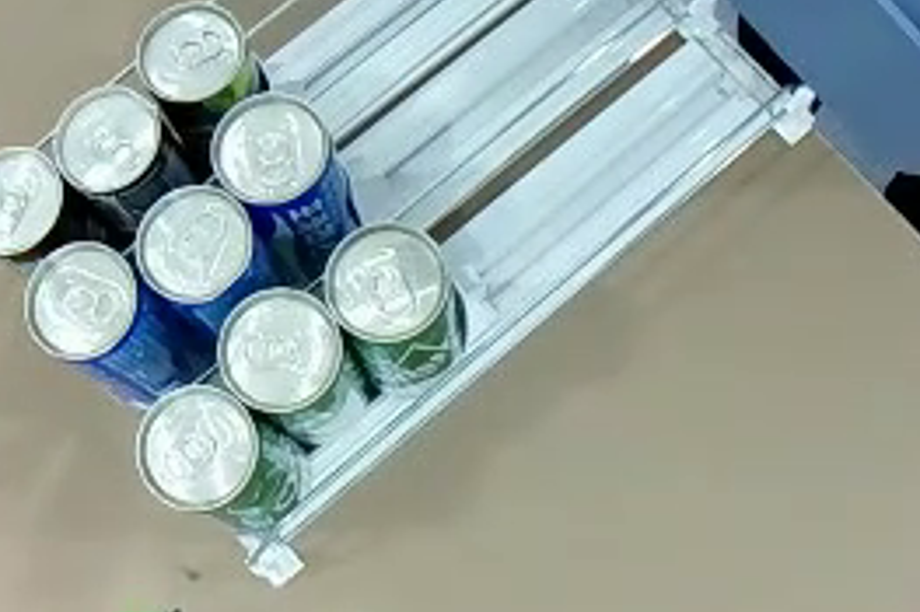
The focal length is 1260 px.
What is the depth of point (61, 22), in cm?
70.3
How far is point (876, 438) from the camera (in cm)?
64.1
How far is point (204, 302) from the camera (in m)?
0.52
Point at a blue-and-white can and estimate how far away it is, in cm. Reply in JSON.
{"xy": [281, 166], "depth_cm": 52.9}
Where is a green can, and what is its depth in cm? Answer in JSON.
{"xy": [390, 288], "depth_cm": 51.6}
